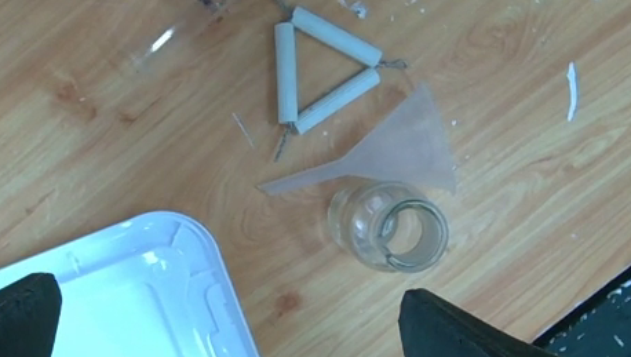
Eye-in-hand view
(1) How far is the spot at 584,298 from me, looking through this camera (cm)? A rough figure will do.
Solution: about 39 cm
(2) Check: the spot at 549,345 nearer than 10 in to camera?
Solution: nope
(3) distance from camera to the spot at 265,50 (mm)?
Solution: about 340 mm
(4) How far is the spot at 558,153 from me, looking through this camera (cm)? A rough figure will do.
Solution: about 38 cm
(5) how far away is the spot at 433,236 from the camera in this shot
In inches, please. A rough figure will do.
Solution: about 11 in
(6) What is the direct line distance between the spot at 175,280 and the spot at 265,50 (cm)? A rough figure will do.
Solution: about 14 cm
